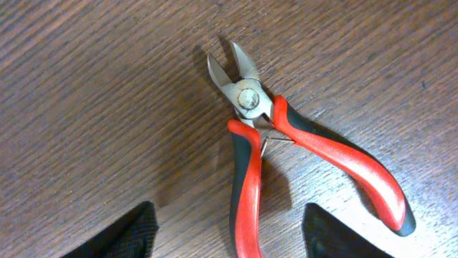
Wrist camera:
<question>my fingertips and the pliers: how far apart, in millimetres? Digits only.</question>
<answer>46</answer>
